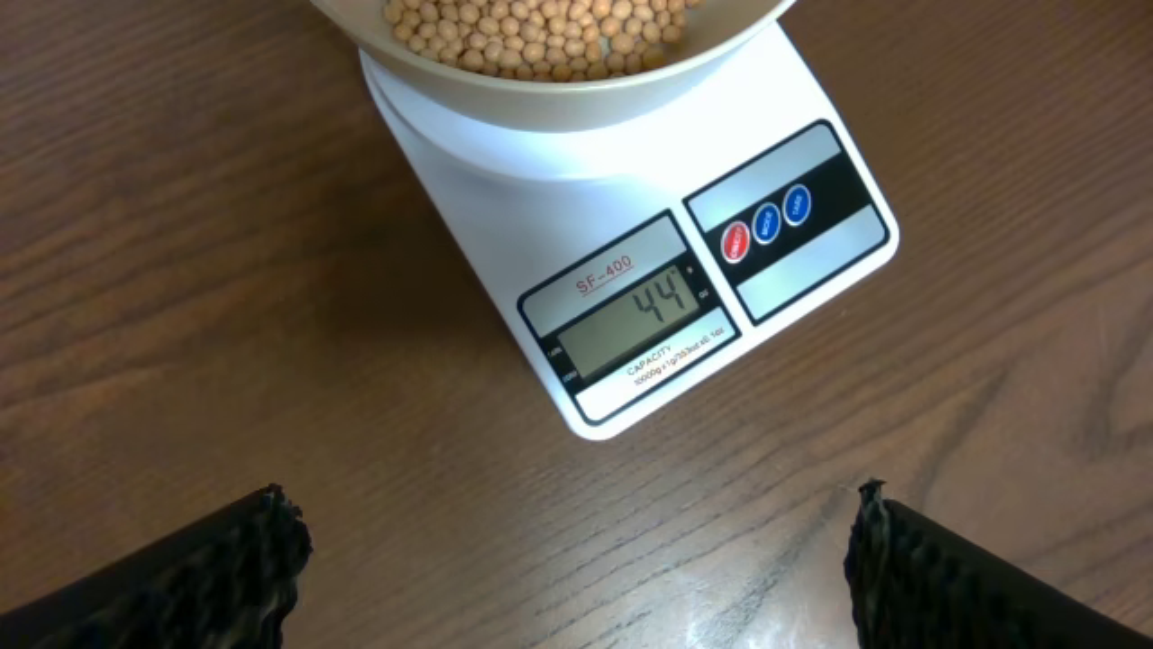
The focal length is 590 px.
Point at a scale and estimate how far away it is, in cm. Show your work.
Location: (662, 231)
Endpoints: (466, 258), (798, 58)
Size in the image = sqrt((798 - 466)^2 + (258 - 58)^2) = 388 px
Actual size ≈ 14.9 cm
Depth = focal length * actual size / size in the image = 590 * 14.9 / 388 = 22.7 cm
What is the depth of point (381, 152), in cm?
23.7
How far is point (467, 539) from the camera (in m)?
0.222
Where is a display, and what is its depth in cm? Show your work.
Location: (645, 312)
Endpoints: (569, 358), (686, 287)
Size in the image = sqrt((686 - 569)^2 + (358 - 287)^2) = 137 px
Actual size ≈ 5.1 cm
Depth = focal length * actual size / size in the image = 590 * 5.1 / 137 = 22.0 cm
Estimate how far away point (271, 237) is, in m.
0.231
